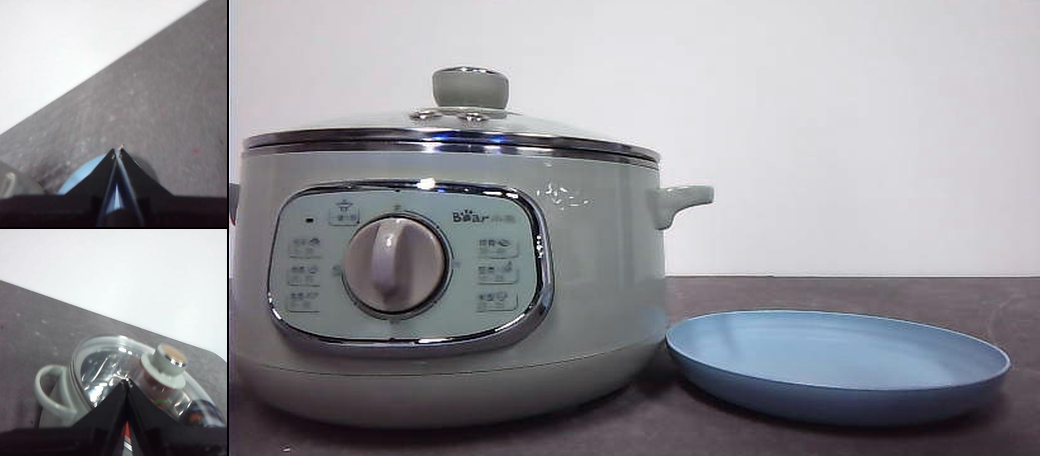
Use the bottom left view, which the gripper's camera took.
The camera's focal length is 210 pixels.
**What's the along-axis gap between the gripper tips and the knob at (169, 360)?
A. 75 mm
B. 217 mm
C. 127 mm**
C.

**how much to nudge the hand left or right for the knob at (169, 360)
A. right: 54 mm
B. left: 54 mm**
A.

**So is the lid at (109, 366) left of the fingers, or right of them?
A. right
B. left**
B.

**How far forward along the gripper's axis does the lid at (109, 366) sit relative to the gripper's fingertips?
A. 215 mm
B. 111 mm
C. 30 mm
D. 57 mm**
A.

